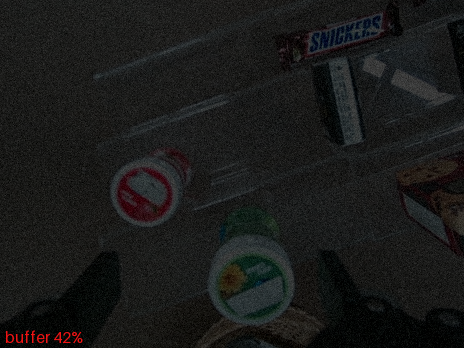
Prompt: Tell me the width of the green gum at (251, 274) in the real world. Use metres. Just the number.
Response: 0.052

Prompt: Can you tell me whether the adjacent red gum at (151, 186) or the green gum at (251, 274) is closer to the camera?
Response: green gum

